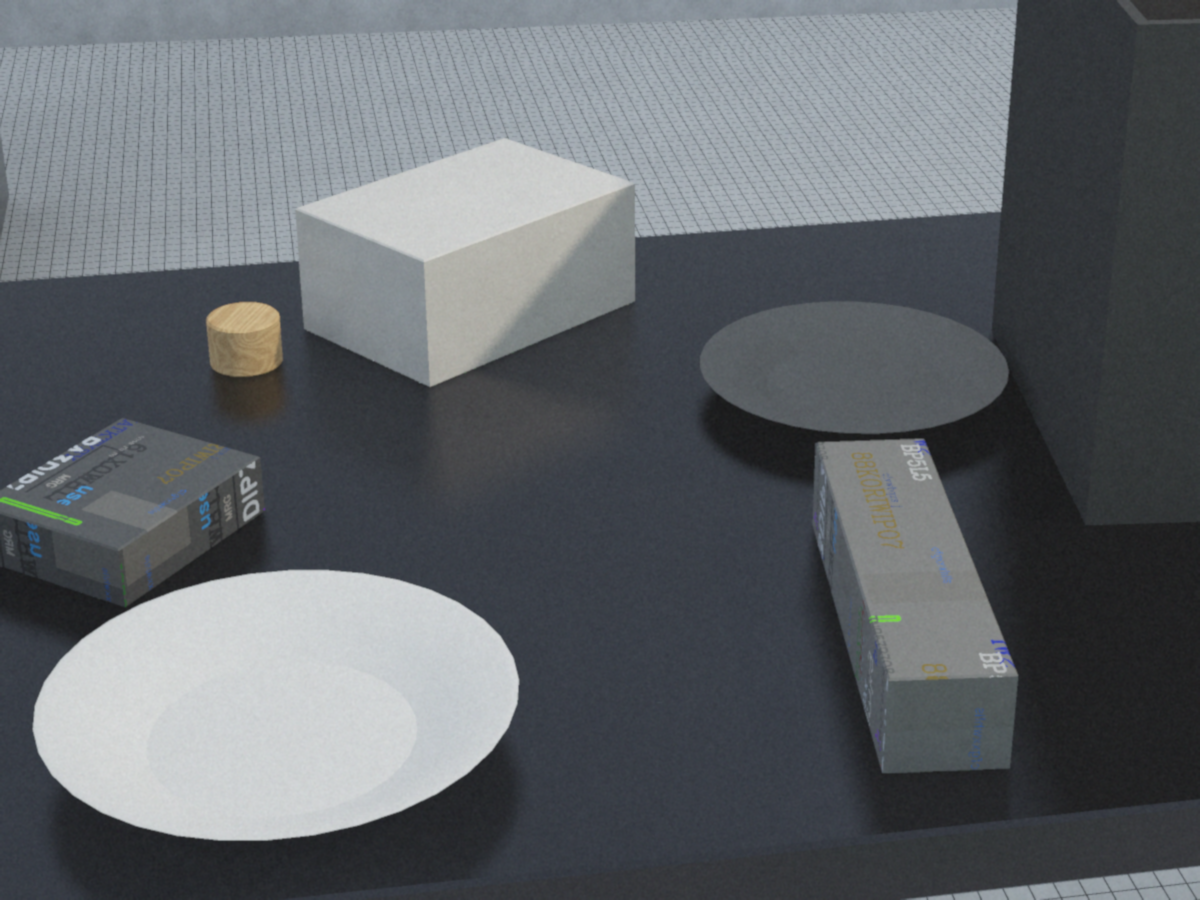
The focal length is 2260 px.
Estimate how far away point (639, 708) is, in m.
0.847
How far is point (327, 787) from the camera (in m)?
0.798
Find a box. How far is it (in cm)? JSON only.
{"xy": [126, 510], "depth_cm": 92.9}
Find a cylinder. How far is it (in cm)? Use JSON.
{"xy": [244, 339], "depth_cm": 109.4}
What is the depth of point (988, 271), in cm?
121.2
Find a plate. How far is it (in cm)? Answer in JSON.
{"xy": [275, 705], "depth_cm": 84.4}
